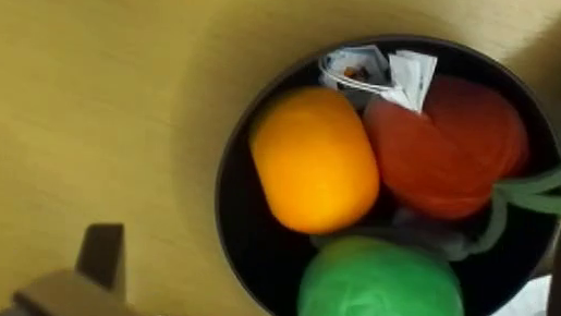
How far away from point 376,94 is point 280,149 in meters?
0.054

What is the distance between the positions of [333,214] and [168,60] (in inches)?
5.05

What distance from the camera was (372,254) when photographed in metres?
0.376

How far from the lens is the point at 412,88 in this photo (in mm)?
380

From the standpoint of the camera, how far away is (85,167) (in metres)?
0.462

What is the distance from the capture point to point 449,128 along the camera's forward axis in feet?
1.259

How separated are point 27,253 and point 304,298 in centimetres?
19.4

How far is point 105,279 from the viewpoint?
13.0 cm

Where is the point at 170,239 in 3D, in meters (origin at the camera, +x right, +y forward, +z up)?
(-0.067, 0.481, -0.049)

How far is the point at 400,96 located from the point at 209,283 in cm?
18.2

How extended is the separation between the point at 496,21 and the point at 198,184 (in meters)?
0.187

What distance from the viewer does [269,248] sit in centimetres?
44.5

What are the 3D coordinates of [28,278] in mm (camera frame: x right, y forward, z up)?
(-158, 488, -76)

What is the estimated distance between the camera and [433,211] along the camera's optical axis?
401mm

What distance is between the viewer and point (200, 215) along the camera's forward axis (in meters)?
0.476

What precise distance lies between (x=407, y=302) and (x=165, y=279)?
0.180m

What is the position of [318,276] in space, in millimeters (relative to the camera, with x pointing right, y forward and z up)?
(17, 381, -56)

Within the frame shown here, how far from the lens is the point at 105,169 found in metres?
0.463
